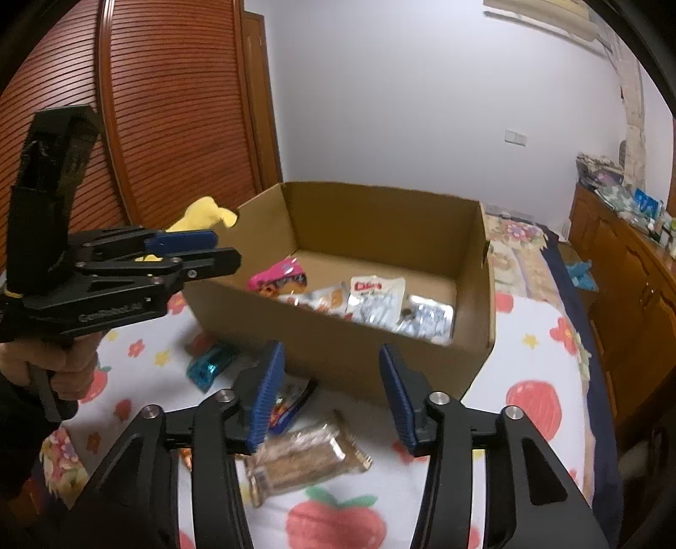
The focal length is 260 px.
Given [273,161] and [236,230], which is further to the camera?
[273,161]

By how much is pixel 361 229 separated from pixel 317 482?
0.327 m

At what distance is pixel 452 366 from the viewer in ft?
0.461

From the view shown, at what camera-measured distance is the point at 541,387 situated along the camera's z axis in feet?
0.639

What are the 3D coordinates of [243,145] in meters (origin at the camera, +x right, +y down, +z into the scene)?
(-0.421, -0.634, 1.077)

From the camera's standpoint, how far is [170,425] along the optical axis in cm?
6.1

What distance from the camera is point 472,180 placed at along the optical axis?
163.4 centimetres

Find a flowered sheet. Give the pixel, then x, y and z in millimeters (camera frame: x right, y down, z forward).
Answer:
[528,359], at (228, 93, 227)

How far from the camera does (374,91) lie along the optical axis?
152.4 centimetres

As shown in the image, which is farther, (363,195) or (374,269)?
(374,269)

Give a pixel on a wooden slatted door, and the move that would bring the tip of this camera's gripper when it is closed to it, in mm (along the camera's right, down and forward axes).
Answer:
[169,106], offset (-589, -664, 523)

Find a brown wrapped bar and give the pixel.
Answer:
(304, 456)

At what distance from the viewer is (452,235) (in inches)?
12.64

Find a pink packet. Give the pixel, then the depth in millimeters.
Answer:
[277, 275], 339 millimeters

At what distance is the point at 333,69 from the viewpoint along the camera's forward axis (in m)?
1.511

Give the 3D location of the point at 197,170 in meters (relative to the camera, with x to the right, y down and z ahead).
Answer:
(-0.538, -0.433, 0.880)

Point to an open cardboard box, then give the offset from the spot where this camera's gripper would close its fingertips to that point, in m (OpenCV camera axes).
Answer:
(338, 346), offset (0.004, 0.011, 0.048)

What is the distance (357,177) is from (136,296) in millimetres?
2124

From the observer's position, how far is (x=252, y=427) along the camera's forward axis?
67mm

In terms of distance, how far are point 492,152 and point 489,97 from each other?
413 millimetres

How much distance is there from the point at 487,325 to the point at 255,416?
0.139 m

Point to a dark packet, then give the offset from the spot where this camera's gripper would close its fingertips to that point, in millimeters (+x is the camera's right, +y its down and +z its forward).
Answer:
(292, 401), offset (-38, 78, 92)

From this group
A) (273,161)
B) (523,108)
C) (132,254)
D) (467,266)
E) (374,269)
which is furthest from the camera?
(273,161)
